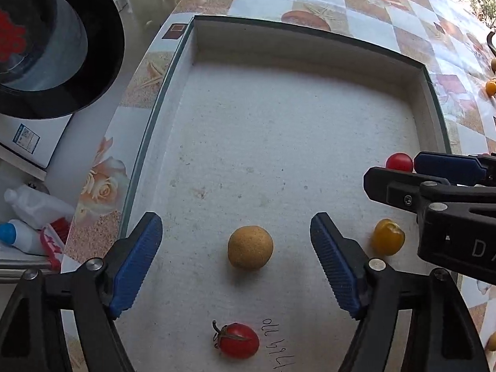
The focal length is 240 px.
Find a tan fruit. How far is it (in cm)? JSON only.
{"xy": [249, 248], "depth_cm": 11.5}
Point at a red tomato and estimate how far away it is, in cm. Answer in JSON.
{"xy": [236, 340], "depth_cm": 9.8}
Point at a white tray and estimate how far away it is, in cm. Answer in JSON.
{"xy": [269, 123], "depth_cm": 16.8}
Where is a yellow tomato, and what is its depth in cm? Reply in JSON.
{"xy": [389, 238], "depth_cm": 11.8}
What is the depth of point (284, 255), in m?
0.133
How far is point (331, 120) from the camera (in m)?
0.170
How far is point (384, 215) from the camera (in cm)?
14.2
